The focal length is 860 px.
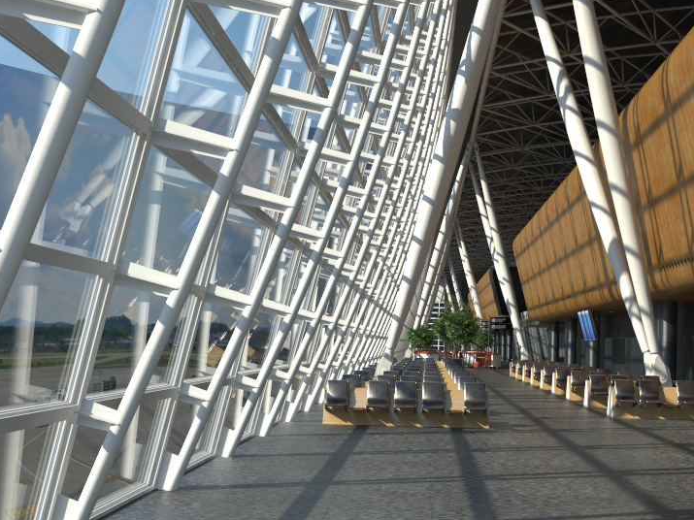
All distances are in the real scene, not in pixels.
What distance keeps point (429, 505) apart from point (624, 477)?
3.37 metres

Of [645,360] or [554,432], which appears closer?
[554,432]

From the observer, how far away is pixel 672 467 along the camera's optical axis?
11.6 meters

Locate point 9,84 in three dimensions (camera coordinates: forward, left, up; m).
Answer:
(4.67, 1.82, 0.94)

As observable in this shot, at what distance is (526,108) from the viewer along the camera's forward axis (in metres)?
58.4

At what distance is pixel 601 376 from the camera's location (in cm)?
2256

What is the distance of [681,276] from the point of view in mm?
21314

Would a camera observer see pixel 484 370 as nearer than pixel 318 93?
No

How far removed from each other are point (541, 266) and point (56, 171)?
135 ft

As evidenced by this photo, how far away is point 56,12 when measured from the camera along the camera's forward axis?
389 centimetres

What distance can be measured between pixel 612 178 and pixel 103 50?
21.2m

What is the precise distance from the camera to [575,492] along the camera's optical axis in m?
9.40

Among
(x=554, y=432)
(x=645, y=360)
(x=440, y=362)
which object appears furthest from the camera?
(x=440, y=362)

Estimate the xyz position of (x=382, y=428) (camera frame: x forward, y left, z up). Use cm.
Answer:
(1609, -69, -320)

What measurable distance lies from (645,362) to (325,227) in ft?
52.3

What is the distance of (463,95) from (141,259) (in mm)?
17359

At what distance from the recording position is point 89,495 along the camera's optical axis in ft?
20.8

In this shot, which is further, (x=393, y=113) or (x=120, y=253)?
(x=393, y=113)

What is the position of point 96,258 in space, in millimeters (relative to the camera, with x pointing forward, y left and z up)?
(6338, 1859, 10)

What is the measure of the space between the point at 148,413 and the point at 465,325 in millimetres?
48634

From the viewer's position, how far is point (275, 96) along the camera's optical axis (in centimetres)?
936

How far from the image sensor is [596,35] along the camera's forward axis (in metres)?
22.9

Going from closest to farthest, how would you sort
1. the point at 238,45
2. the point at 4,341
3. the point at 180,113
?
the point at 4,341 → the point at 180,113 → the point at 238,45
